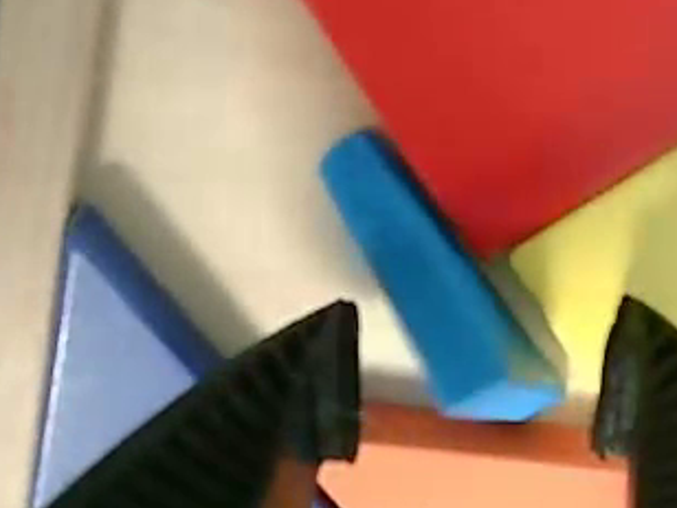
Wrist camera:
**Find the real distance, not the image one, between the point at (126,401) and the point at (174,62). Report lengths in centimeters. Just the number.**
4.2

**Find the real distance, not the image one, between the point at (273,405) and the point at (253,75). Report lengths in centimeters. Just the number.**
3.9

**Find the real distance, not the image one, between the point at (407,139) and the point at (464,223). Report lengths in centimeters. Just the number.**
1.3

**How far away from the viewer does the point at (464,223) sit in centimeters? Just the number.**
11.8

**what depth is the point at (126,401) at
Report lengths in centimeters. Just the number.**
12.7

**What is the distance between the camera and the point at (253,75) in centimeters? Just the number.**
11.8

